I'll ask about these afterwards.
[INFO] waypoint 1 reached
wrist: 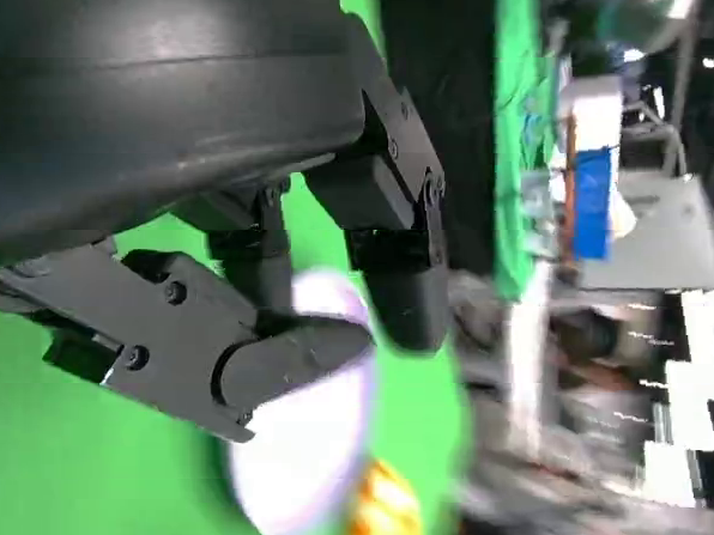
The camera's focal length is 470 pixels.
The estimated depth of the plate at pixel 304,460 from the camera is 41.6 cm.
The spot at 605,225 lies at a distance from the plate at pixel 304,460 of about 88.3 cm.
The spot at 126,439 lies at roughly 24.3 cm from the camera.
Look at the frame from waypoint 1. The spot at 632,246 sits 133.6 cm from the camera.
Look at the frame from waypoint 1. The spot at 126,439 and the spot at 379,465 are 39.0 cm apart.
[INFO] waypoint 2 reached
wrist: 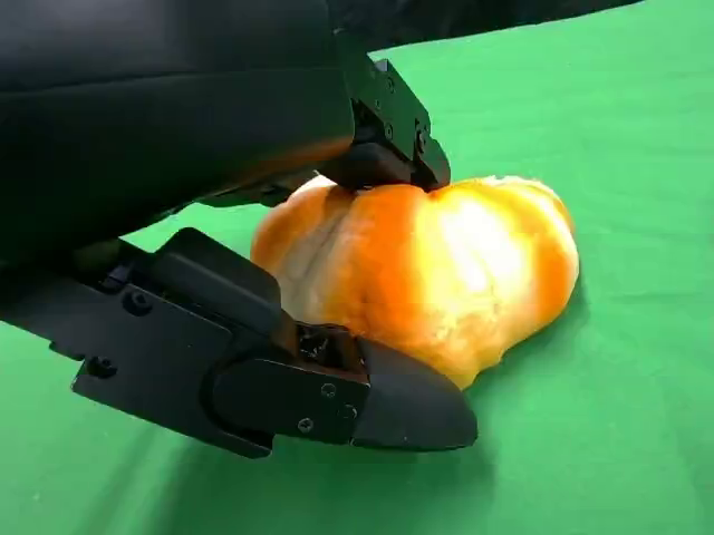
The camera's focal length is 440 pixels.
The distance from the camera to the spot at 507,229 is 13.2 cm.
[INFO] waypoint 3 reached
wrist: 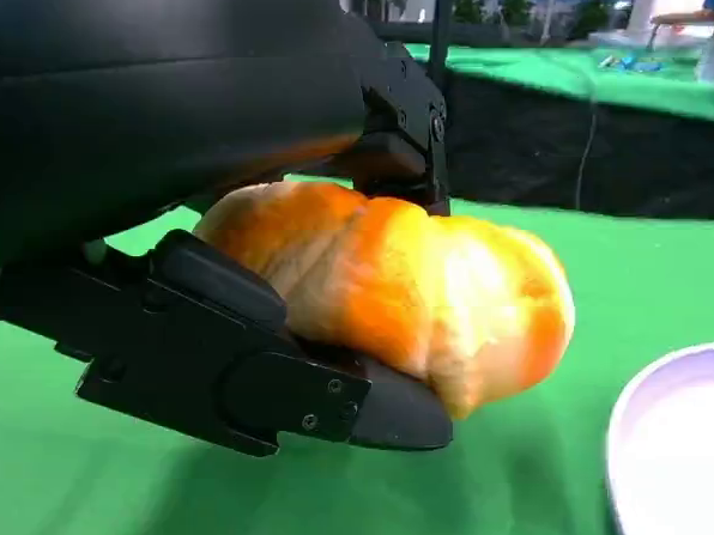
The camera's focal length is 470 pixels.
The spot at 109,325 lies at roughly 7.7 cm from the camera.
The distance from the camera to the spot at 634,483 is 15.2 cm.
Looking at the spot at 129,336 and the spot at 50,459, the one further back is the spot at 50,459.
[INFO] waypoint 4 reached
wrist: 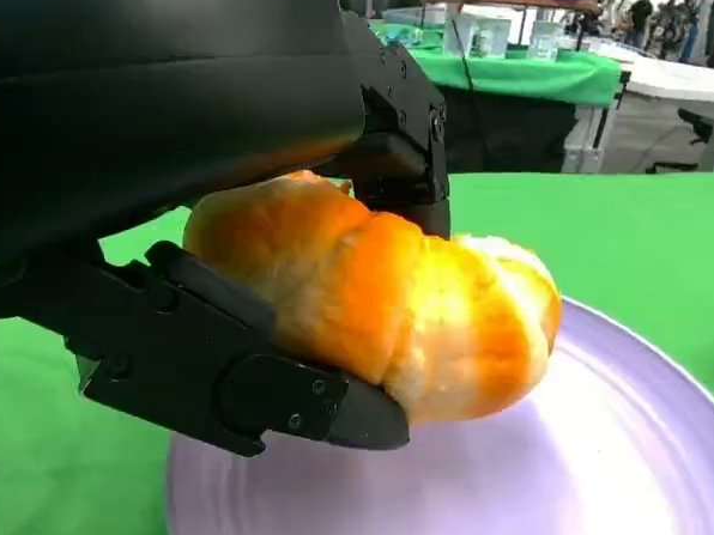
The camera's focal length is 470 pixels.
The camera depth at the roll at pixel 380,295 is 11.5 cm.
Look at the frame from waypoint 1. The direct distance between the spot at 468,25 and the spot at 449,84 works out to 10.5 cm.
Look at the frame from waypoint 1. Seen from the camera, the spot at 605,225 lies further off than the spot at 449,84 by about 17.7 cm.
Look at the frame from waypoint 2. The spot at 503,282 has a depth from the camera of 12.3 cm.
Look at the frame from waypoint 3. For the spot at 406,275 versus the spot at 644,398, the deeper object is the spot at 644,398.
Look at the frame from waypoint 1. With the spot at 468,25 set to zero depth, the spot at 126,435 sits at -51.3 cm.
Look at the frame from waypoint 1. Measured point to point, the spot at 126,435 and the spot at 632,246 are 143.4 cm apart.
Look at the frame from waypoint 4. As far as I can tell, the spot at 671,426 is 18.4 cm from the camera.
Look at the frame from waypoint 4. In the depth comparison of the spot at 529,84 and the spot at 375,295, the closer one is the spot at 375,295.
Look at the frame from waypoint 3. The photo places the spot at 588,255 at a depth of 36.5 cm.
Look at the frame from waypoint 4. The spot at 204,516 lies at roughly 14.7 cm from the camera.
